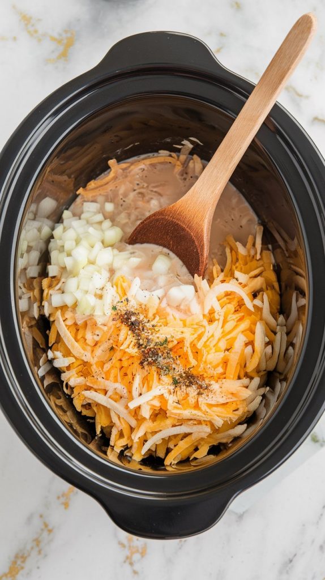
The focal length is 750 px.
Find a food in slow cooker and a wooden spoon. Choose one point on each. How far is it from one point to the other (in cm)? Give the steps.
Food in slow cooker: at (162, 316), depth ≈ 61.9 cm
Wooden spoon: at (214, 178), depth ≈ 60.1 cm
Offset across the image ≈ 11.8 cm
Depth offset = 61.9 - 60.1 = 1.8 cm
Total distance = sqrt(offset across the image^2 + depth offset^2) = sqrt(11.8^2 + 1.8^2) = 11.9 cm
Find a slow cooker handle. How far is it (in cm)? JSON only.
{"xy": [167, 514], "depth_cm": 54.2}
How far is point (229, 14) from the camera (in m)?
0.72
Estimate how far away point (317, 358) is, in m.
0.55
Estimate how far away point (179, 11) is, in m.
0.71
